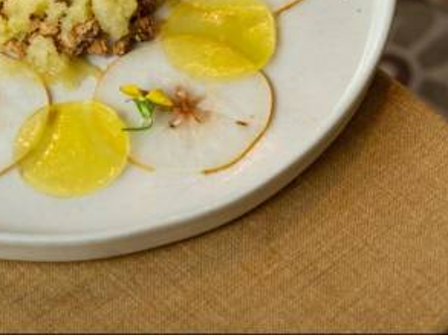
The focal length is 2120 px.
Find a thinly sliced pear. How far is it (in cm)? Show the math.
Location: (193, 117)
Endpoints: (97, 89), (262, 133)
Size in pixels = √((262 - 97)² + (133 - 89)²) = 171 px
Actual size ≈ 6.8 cm
Depth = focal length · actual size / size in pixels = 2120 · 6.8 / 171 = 84.3 cm
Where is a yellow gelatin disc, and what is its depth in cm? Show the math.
Location: (72, 149)
Endpoints: (17, 158), (127, 136)
Size in pixels = √((127 - 17)² + (158 - 136)²) = 112 px
Actual size ≈ 4.4 cm
Depth = focal length · actual size / size in pixels = 2120 · 4.4 / 112 = 83.3 cm
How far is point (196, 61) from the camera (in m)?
0.86
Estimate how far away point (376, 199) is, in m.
0.85
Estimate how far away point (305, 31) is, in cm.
87.6
